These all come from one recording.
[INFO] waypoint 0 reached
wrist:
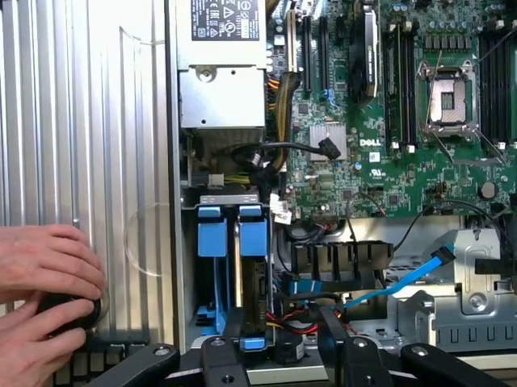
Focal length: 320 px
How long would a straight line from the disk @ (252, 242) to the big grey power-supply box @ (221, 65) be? 13.6 cm.
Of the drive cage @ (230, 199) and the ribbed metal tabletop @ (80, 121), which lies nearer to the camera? The drive cage.
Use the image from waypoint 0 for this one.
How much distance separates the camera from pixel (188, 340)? 24.9 cm.
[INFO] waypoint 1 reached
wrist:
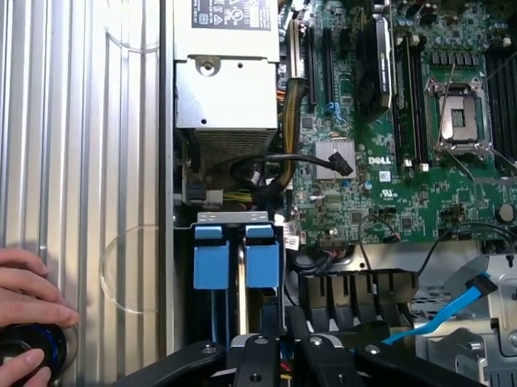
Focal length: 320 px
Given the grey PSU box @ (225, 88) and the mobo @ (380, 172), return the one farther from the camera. The mobo.
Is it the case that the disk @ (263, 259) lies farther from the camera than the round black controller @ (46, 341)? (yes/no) No.
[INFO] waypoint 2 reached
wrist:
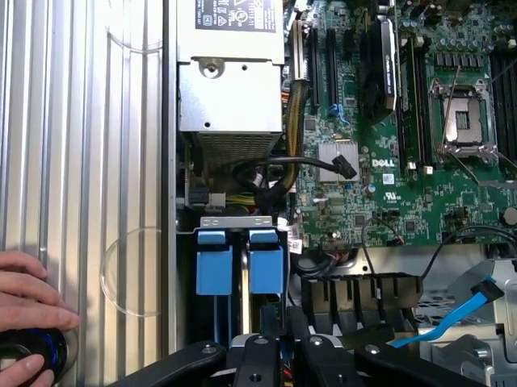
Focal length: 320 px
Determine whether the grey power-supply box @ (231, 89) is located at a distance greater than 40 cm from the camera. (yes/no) No.
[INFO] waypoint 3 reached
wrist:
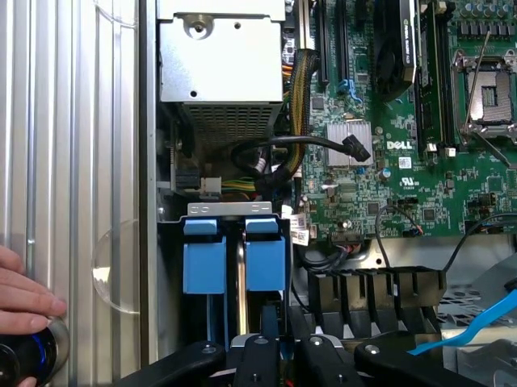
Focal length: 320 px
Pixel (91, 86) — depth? 32.8 cm.
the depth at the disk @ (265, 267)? 16.9 cm.
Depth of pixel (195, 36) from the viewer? 16.4 cm.
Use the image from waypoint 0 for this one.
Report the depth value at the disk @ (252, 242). 24.9 cm.
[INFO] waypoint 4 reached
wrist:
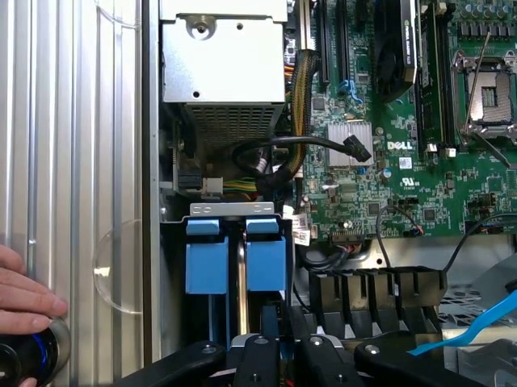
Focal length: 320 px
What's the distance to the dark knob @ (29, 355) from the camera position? 26.7 cm.
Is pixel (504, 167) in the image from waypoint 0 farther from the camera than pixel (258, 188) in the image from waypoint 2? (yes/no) Yes.
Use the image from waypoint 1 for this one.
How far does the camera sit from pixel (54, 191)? 34.5 cm.
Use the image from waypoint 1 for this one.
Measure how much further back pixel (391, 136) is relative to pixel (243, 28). 16.5 cm.
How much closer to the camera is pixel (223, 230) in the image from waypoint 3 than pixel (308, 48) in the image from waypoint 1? 18.4 cm.
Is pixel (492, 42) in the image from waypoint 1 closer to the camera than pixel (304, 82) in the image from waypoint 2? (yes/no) No.
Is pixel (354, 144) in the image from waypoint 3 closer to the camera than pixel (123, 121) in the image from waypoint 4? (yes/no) Yes.
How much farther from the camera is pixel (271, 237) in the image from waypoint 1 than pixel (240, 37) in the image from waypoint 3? 3.4 cm.
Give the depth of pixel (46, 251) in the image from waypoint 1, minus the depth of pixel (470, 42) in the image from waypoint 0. -5.7 cm.
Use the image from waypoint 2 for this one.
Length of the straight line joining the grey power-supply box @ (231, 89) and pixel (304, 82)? 10.1 cm.
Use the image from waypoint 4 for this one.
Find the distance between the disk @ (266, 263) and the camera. 16.9 cm.
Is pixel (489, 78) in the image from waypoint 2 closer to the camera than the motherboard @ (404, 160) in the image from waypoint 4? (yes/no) No.
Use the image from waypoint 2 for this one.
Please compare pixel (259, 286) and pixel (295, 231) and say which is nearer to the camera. Pixel (259, 286).
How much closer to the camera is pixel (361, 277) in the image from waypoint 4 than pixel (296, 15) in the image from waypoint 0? 14.2 cm.
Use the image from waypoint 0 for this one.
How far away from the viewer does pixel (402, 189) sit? 39.7 cm.
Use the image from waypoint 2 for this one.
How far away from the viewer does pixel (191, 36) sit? 19.4 cm.
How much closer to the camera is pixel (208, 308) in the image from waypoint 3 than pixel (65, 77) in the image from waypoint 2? 16.8 cm.
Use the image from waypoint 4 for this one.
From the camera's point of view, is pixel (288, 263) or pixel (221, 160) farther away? Pixel (221, 160).
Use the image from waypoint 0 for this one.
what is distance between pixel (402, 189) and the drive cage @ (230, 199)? 25.2 cm.
